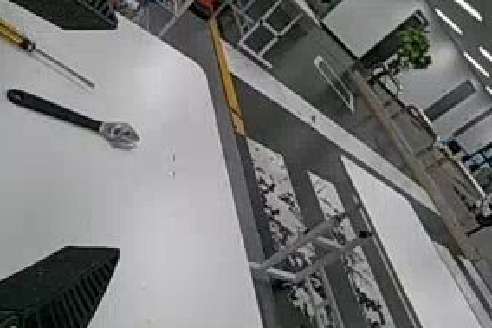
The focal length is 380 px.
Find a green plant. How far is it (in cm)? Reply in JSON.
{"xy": [413, 58], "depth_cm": 712.9}
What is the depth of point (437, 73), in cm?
746.3
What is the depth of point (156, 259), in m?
0.507
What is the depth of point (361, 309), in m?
2.345
